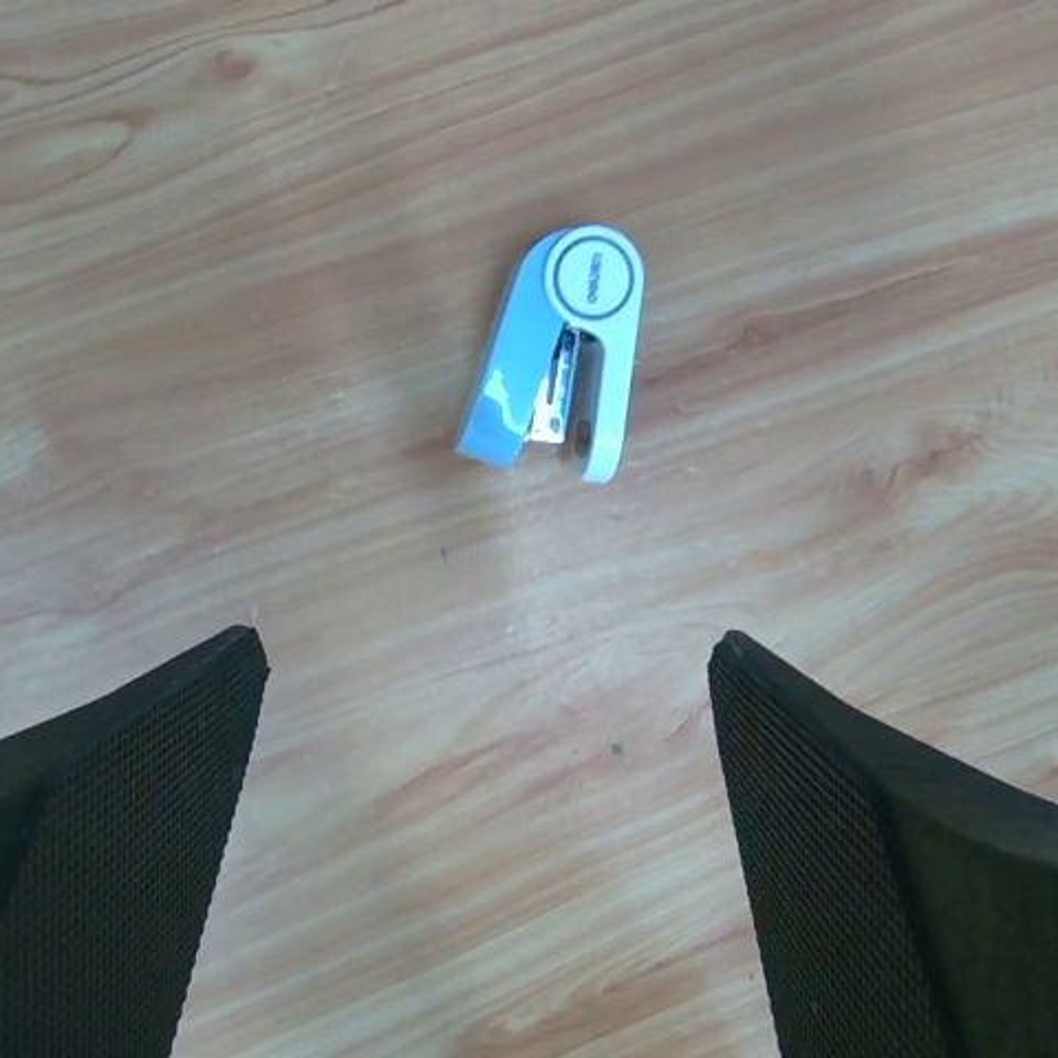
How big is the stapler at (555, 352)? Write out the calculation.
Physical span: about 5.6 cm
Edge pixels: (540, 442), (578, 227)
Apparent span = sqrt((578 - 540)^2 + (442 - 227)^2) = 218 px
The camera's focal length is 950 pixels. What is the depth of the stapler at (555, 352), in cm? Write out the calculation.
Distance = focal length * physical span / apparent span = 950 * 5.6 / 218 = 24.4 cm
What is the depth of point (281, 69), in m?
0.246
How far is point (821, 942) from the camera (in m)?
0.091
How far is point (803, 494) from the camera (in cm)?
28.9
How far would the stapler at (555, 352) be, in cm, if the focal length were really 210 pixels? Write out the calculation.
Distance = focal length * physical span / apparent span = 210 * 5.6 / 218 = 5.4 cm
